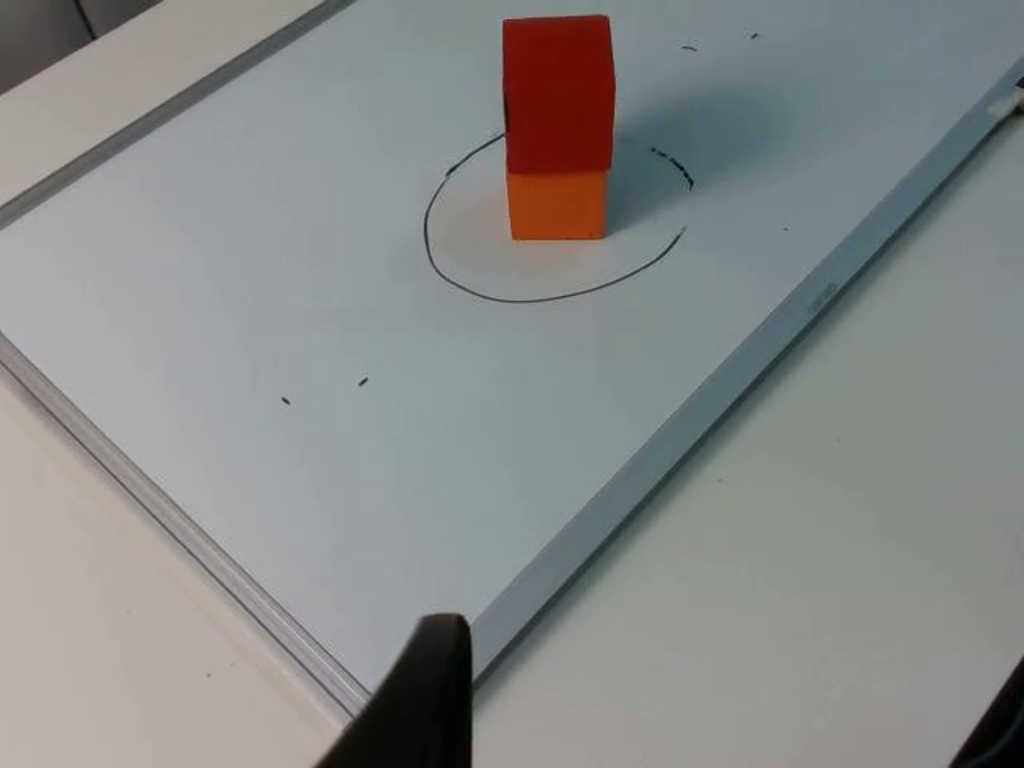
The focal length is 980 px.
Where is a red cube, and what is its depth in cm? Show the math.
Location: (560, 68)
Opposite edges: (504, 94), (613, 94)
Size in pixels = 613 - 504 = 109 px
Physical size: about 4.8 cm
Depth = focal length * physical size / size in pixels = 980 * 4.8 / 109 = 43.2 cm
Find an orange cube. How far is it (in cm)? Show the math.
Location: (552, 207)
Opposite edges: (509, 205), (604, 205)
Size in pixels = 604 - 509 = 95 px
Physical size: about 4.7 cm
Depth = focal length * physical size / size in pixels = 980 * 4.7 / 95 = 48.5 cm
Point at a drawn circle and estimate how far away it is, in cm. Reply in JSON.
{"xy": [474, 255], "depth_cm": 51.1}
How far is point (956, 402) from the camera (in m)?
0.448
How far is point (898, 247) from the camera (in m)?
0.504
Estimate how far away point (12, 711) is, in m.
0.396
